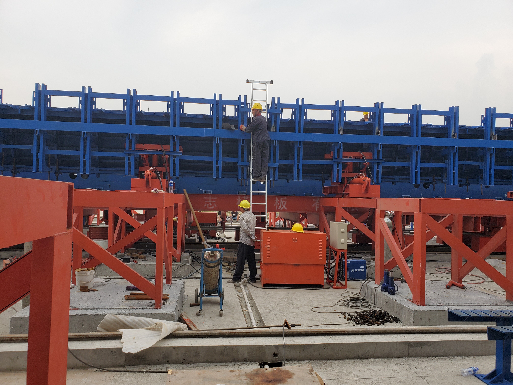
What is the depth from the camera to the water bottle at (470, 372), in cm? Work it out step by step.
Opposite edges: (461, 374), (478, 369)
Real size across the view ~ 17.6 cm
Apparent size = sqrt((478 - 461)**2 + (374 - 369)**2) = 18 px
Focal length ~ 380 px
Depth = focal length * real size / apparent size = 380 * 17.6 / 18 = 371.6 cm
